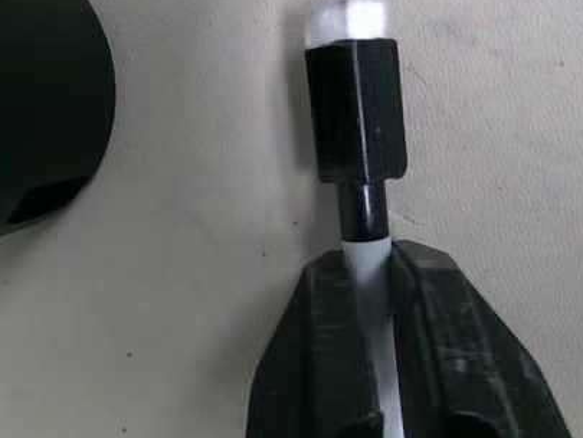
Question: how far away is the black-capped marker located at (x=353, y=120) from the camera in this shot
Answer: Approx. 8.7 centimeters.

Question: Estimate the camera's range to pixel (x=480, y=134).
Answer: Approx. 10.2 centimeters.

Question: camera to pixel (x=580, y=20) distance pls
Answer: Approx. 9.5 centimeters.

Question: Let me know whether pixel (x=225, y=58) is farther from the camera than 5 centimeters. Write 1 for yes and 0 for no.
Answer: 1

